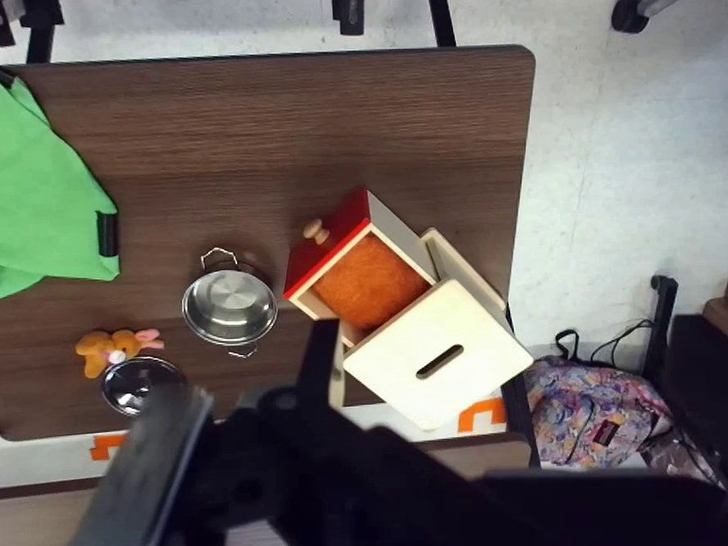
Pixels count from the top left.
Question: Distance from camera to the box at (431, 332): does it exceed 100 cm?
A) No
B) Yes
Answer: A

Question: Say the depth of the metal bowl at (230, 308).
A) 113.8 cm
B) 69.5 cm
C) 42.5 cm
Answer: B

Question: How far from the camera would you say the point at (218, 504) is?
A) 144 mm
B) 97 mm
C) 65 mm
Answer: B

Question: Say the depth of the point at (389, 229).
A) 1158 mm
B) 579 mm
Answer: B

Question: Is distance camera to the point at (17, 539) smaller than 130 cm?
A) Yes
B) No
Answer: A

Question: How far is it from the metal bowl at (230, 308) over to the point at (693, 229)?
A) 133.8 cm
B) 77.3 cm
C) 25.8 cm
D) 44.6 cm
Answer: A

